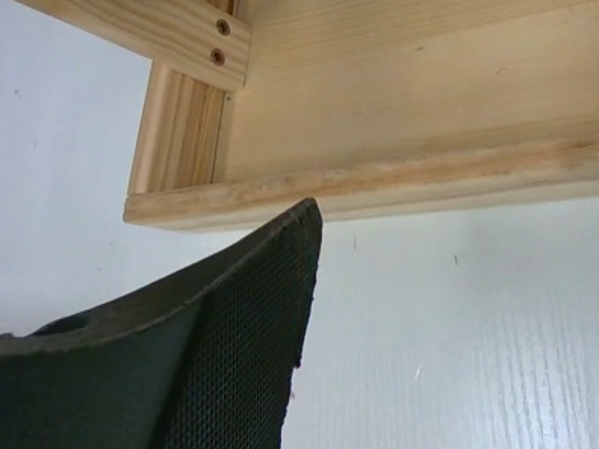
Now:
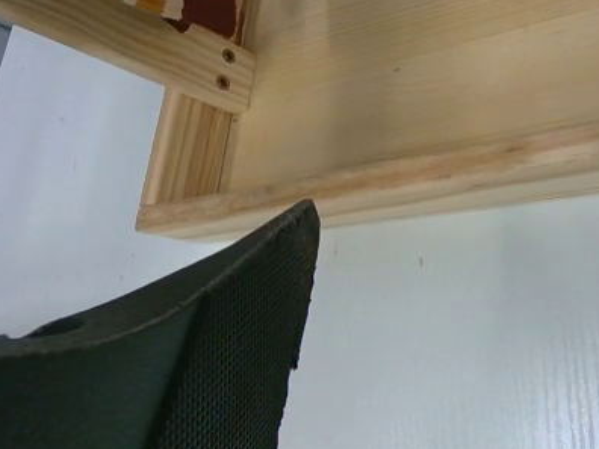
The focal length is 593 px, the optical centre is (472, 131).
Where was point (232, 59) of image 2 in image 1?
[226, 31]
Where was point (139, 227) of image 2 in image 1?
[128, 218]
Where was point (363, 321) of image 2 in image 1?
[391, 322]
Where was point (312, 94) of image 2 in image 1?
[320, 72]
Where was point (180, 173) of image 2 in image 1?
[172, 157]
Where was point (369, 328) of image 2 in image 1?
[398, 330]
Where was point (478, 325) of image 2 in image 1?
[525, 329]
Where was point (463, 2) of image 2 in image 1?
out of view
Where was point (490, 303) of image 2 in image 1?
[538, 305]
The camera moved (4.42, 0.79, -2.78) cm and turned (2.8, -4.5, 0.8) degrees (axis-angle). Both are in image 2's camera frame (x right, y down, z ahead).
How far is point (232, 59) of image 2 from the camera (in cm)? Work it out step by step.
In image 1: (226, 31)
Lens distortion: small
Without the rotation = (226, 31) rotated by (-2.8, 4.5, -0.8) degrees = (279, 66)
Disparity in x = 279 - 232 = 47 px
Pixels from centre = 279 - 472 = -193 px
Depth = (focal length · move right - pixels from centre · move ahead) / disparity = (593 · 4.42 - (-193) · (-2.78)) / 47 = (2621.06 - 536.54) / 47 = 2084.52 / 47 = 44.4 cm
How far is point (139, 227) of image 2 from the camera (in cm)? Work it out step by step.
In image 1: (128, 218)
Lens distortion: small
Without the rotation = (128, 218) rotated by (-2.8, 4.5, -0.8) degrees = (186, 248)
Disparity in x = 186 - 139 = 47 px
Pixels from centre = 186 - 472 = -286 px
Depth = (focal length · move right - pixels from centre · move ahead) / disparity = (593 · 4.42 - (-286) · (-2.78)) / 47 = (2621.06 - 795.08) / 47 = 1825.98 / 47 = 38.9 cm
